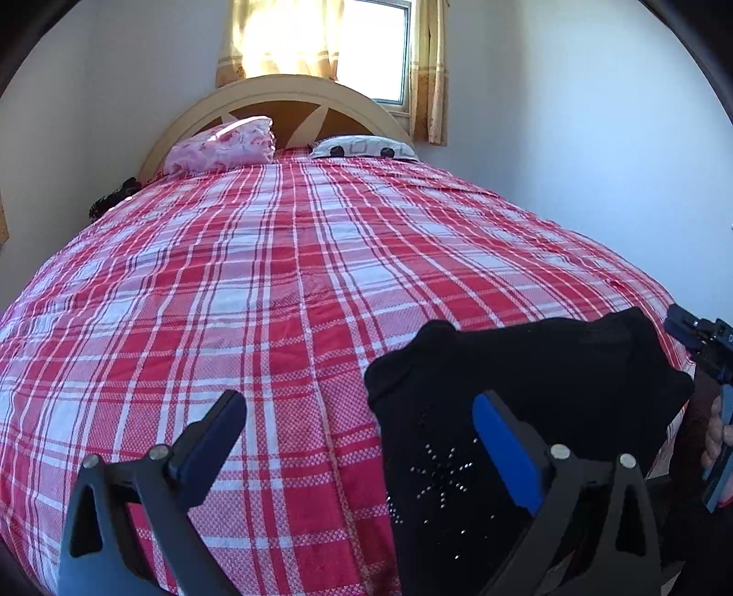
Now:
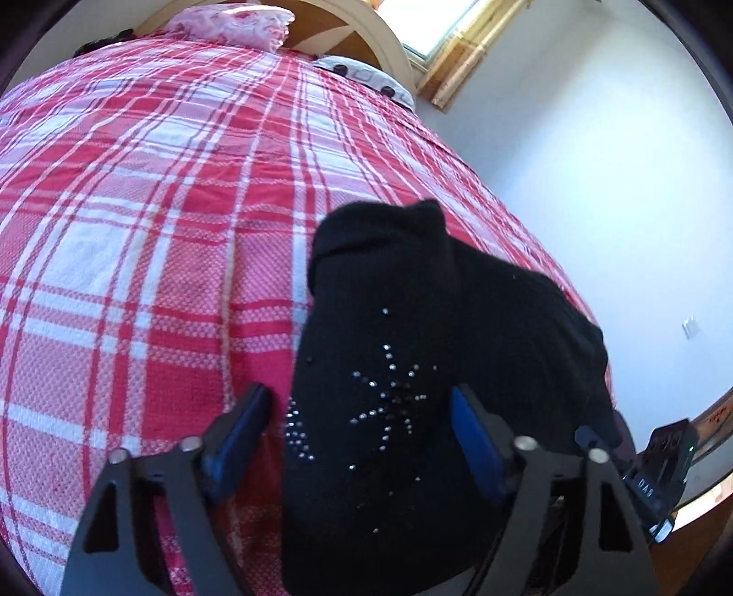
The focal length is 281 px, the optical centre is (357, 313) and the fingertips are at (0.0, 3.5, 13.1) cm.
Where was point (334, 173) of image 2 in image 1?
[374, 292]
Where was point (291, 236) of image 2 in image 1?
[359, 371]
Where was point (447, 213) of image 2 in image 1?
[477, 281]
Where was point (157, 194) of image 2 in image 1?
[246, 366]
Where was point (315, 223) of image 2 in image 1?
[372, 352]
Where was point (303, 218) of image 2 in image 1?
[363, 351]
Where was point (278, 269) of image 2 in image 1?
[358, 401]
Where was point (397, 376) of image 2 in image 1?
[439, 461]
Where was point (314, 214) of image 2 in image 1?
[371, 344]
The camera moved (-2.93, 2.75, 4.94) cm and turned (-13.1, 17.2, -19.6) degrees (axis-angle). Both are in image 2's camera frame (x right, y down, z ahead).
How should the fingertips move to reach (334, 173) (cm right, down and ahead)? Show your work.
In image 1: (374, 292)
Lens distortion: too large to triangulate
Depth by eye ≈ 21.6 cm
Right of the camera ≈ -2.0 cm
Down from the camera ≈ -11.7 cm
From the fingertips = (right, down, depth) - fingertips = (-2.0, -11.7, 21.6) - (0.0, 3.5, 13.1) = (-2.0, -15.2, 8.5) cm
Between the fingers? no
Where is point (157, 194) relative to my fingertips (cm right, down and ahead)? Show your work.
In image 1: (246, 366)
Lens distortion: too large to triangulate
Depth by eye ≈ 12.9 cm
Right of the camera ≈ -12.3 cm
Down from the camera ≈ -7.3 cm
From the fingertips = (right, down, depth) - fingertips = (-12.3, -7.3, 12.9) - (0.0, 3.5, 13.1) = (-12.3, -10.8, -0.2) cm
Between the fingers? no
